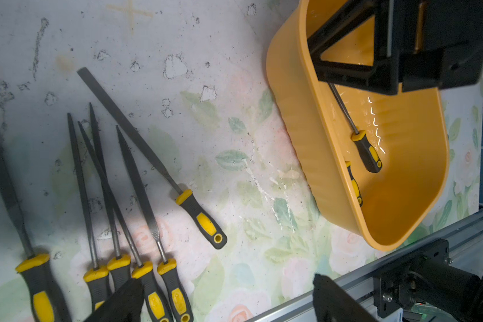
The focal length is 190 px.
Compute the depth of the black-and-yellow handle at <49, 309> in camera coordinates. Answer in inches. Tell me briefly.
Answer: Looks like 5.4 inches.
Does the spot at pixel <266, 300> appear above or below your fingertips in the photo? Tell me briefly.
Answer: In the photo, the spot at pixel <266, 300> is below the fingertips.
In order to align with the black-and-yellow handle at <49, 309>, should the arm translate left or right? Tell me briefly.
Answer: My answer: left.
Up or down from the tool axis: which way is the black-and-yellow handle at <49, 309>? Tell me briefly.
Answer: It's down.
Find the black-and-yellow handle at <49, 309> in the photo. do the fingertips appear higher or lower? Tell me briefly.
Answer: The fingertips are higher in the photo.
